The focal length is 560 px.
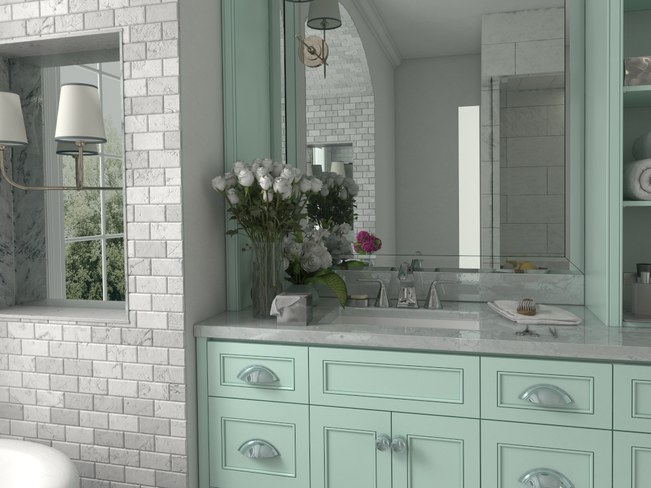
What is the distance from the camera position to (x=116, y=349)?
7.08 feet

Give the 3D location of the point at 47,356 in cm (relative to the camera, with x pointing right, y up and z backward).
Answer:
(-111, -54, -225)

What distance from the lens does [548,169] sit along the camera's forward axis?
248cm

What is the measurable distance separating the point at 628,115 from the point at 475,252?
86cm

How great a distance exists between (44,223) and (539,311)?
82.3 inches

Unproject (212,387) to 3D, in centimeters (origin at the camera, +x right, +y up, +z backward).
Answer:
(-43, -64, -214)

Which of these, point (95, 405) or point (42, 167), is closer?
point (95, 405)

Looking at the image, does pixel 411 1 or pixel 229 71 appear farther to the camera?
pixel 411 1

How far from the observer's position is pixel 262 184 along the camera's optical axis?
2.10m

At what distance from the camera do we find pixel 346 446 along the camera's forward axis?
202 centimetres

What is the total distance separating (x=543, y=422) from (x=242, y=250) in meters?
1.34

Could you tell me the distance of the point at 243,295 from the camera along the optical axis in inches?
97.0

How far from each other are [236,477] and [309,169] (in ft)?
4.59

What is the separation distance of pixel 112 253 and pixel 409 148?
4.58ft

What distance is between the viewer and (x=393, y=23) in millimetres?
2637

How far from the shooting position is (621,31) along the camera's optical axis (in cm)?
200

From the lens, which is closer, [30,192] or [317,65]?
[30,192]

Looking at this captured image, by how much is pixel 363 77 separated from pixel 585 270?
1.32 metres

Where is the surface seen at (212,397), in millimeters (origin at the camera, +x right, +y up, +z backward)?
(-432, -675, -2144)

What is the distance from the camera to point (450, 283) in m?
2.42

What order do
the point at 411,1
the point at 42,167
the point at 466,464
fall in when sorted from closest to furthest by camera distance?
the point at 466,464, the point at 42,167, the point at 411,1

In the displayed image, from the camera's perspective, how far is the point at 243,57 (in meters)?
2.48

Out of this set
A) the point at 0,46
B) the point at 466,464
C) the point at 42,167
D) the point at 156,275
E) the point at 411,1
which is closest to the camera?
the point at 466,464
